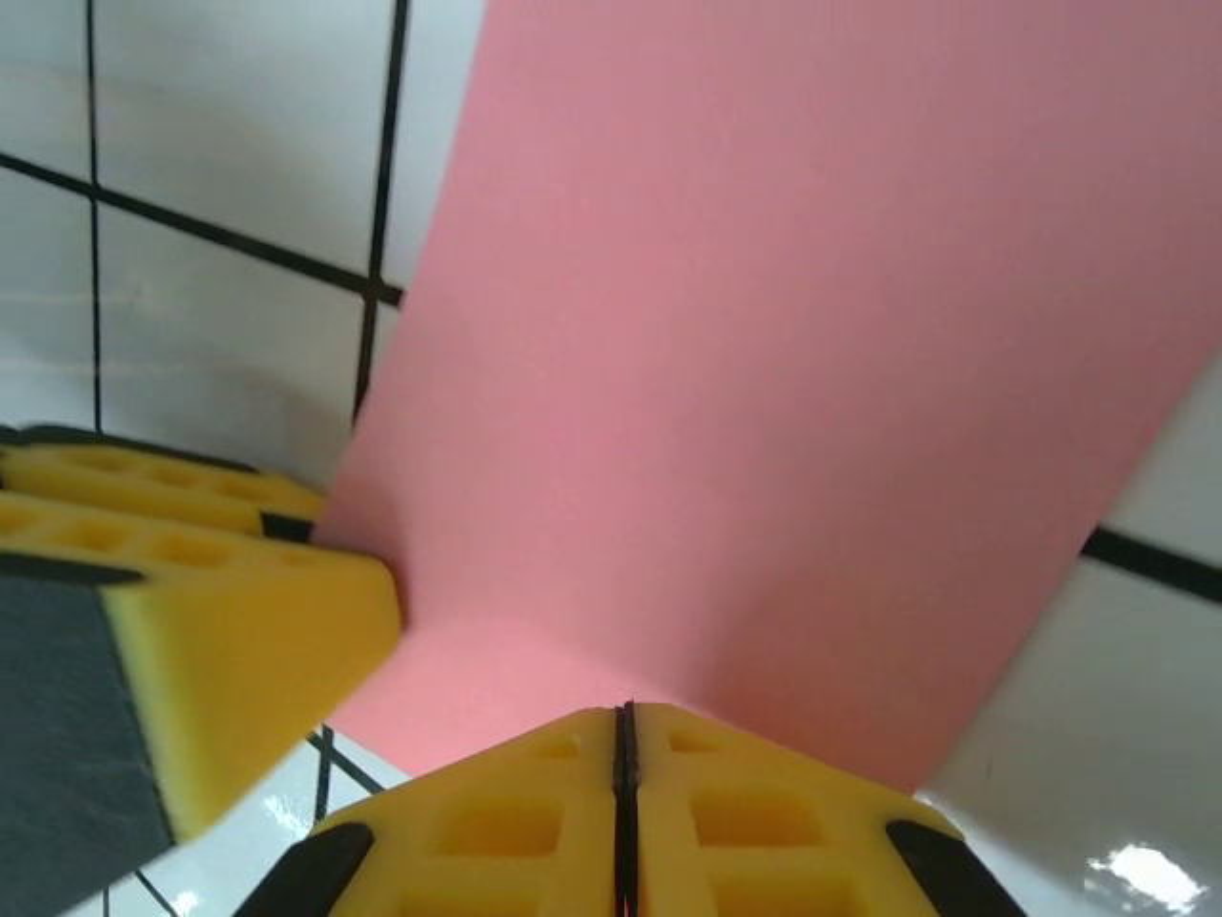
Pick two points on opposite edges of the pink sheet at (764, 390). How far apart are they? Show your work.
Actual size ≈ 11.1 cm
Edges: (373, 386), (1176, 395)
Apparent size = √((1176 - 373)² + (395 - 386)²) = 803 px
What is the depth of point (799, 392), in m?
0.09
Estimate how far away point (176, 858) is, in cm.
21.6
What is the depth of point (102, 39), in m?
0.16
